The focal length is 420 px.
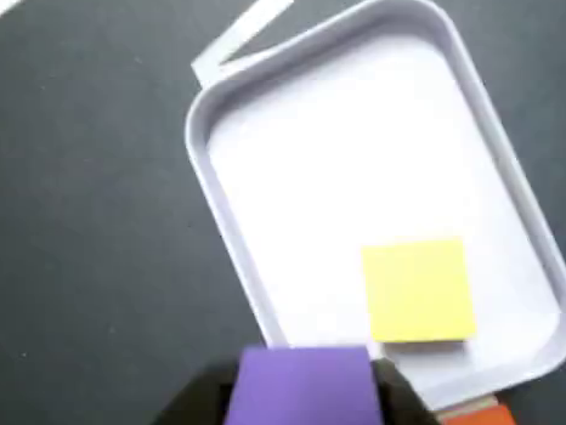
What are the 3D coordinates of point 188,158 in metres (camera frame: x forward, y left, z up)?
(0.238, 0.052, 0.030)

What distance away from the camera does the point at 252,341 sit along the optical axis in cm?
23.6

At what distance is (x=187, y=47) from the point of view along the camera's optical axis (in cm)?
23.4

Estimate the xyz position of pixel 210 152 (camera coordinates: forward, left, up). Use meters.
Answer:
(0.227, 0.038, 0.032)

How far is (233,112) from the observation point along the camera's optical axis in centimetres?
22.5

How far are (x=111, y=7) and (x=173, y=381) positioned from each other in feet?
0.698

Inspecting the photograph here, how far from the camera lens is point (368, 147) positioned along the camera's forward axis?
210mm

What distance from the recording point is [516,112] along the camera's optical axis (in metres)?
0.193

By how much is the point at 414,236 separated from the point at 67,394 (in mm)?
218

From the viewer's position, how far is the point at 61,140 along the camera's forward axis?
0.825 feet

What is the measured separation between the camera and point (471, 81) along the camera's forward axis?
0.187 metres

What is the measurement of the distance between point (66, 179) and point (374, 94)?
0.180m

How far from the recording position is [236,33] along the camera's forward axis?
0.228m

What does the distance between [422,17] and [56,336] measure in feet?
0.869

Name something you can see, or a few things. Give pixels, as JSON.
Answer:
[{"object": "purple block", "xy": [301, 411]}]
